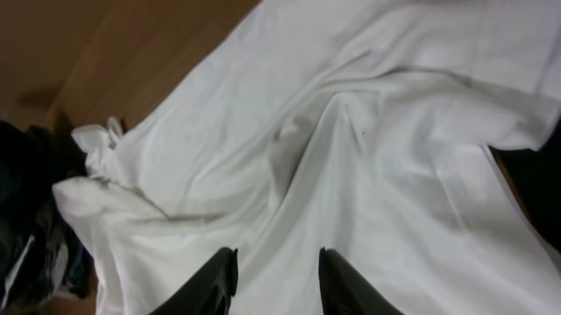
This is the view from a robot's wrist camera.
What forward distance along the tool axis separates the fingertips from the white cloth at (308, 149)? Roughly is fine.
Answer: 5 in
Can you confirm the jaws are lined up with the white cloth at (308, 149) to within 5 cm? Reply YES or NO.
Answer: YES
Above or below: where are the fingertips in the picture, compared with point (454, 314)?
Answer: above
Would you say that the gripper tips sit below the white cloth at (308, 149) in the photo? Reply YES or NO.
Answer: YES
